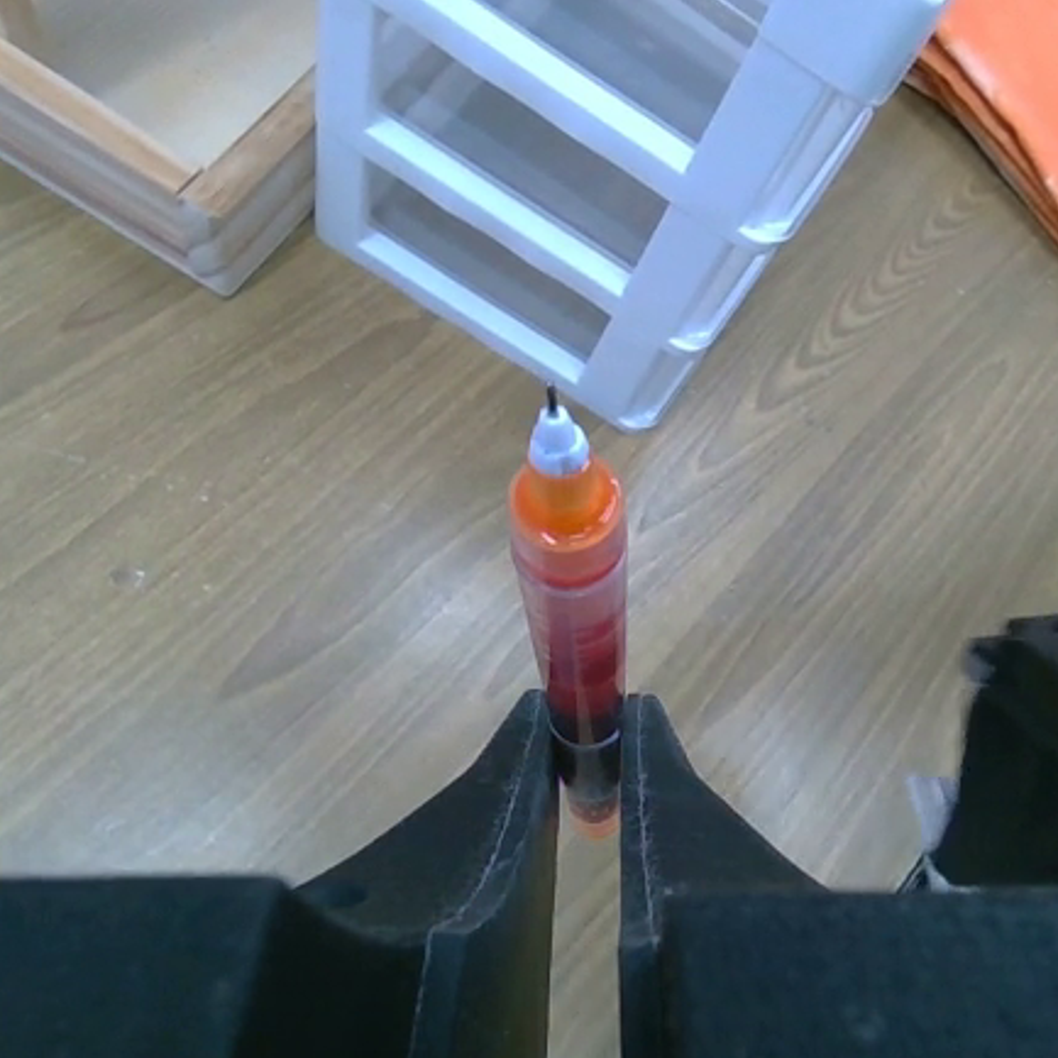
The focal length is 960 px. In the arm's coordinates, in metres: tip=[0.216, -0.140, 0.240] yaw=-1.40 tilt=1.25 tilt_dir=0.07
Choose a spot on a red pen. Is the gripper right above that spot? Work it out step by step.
Red pen: at (570, 597)
Spot straight below the gripper: (444, 850)
Offset right in the image ≈ -0.017 m (measured parallel to the ground, though from here the point appears right of the landing spot)
Offset up in the image ≈ -0.004 m
Image right, in the arm's axes = (cos(yaw), sin(yaw)) = (cos(-1.40), sin(-1.40)) = (0.170, -0.985)
Image up, in the arm's axes = (-sin(yaw), cos(yaw)) = (0.985, 0.170)
Move = offset right × image right + offset up × image up = -0.017 × (0.170, -0.985) + (-0.004) × (0.985, 0.170) = (-0.007, 0.016) m
Goal = tip + move = (0.216, -0.140) + (-0.007, 0.016) = (0.209, -0.124) m
Length of the move = √((-0.007)² + 0.016²) = 0.017 m
Lined up (within 0.02 m)? 0.017 < 0.02, so yes
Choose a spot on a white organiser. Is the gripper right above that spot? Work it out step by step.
White organiser: at (629, 204)
Spot straight below the gripper: (444, 850)
Offset right in the image ≈ 0.038 m
Offset up in the image ≈ 0.207 m
Image right, in the arm's axes = (cos(yaw), sin(yaw)) = (cos(-1.40), sin(-1.40)) = (0.170, -0.985)
Image up, in the arm's axes = (-sin(yaw), cos(yaw)) = (0.985, 0.170)
Move = offset right × image right + offset up × image up = 0.038 × (0.170, -0.985) + 0.207 × (0.985, 0.170) = (0.210, -0.002) m
Goal = tip + move = (0.216, -0.140) + (0.210, -0.002) = (0.426, -0.142) m
Length of the move = √(0.210² + (-0.002)²) = 0.210 m
Lined up (within 0.02 m)? 0.210 ≥ 0.02, so no
